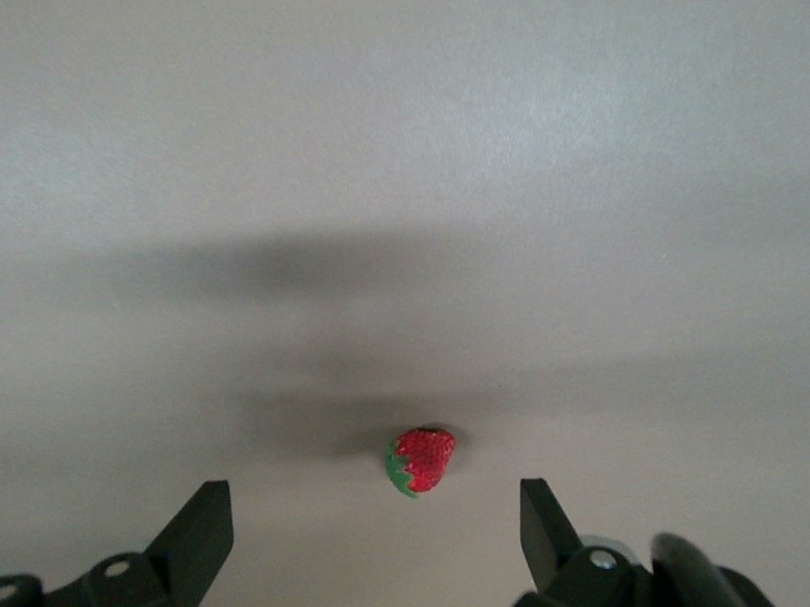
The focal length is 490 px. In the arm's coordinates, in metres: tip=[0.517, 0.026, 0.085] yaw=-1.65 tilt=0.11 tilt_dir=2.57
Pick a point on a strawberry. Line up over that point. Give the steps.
Strawberry: pixel (420, 454)
Spot straight below the gripper: (394, 385)
Offset right in the picture ≈ 0.013 m
Offset up in the picture ≈ -0.029 m
Picture right, in the arm's axes = (cos(yaw), sin(yaw)) = (cos(-1.65), sin(-1.65)) = (-0.079, -0.997)
Picture up, in the arm's axes = (-sin(yaw), cos(yaw)) = (0.997, -0.079)
Move = offset right × picture right + offset up × picture up = 0.013 × (-0.079, -0.997) + (-0.029) × (0.997, -0.079) = (-0.030, -0.011) m
Goal = tip + move = (0.517, 0.026) + (-0.030, -0.011) = (0.487, 0.015) m
Length of the move = √((-0.030)² + (-0.011)²) = 0.032 m
Lined up to begin with (within 0.02 m)? 0.032 ≥ 0.02, so no
